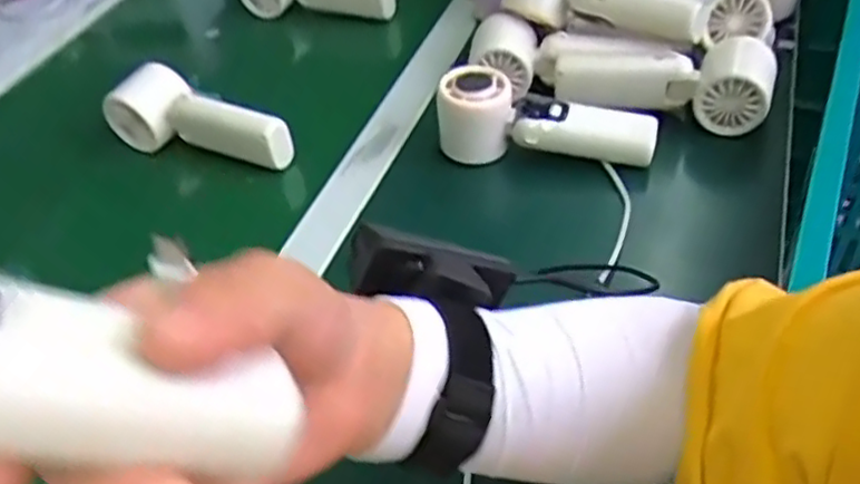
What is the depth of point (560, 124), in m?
0.537
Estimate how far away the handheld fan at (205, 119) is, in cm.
61.1
